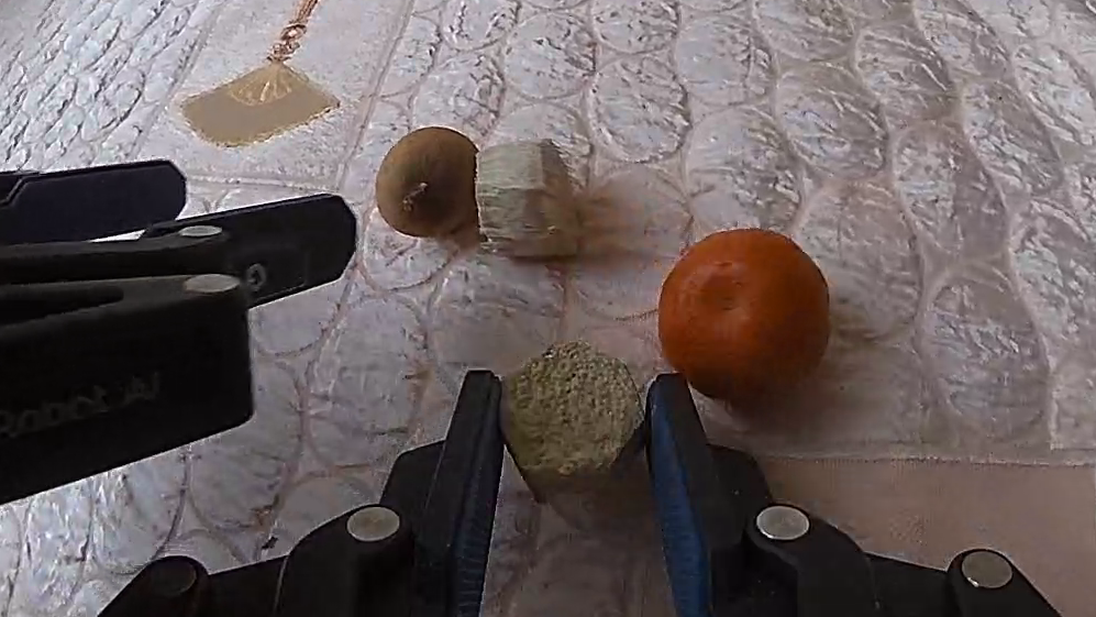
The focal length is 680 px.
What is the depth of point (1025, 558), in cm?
9.8
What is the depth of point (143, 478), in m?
0.140
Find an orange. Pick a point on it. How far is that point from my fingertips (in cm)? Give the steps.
Where the fingertips would meet: pixel (566, 409), depth ≈ 12.9 cm
Orange: pixel (742, 304), depth ≈ 11.9 cm
Forward = object depth - fingertip depth = 11.9 - 12.9 = -1.0 cm
Right of the fingertips ≈ 3.2 cm
Down from the fingertips ≈ -2.2 cm
Straight-line distance = √(forward² + right² + down²) = √((-1.0)² + 3.2² + (-2.2)²) = 4.0 cm
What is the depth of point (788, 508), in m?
0.079
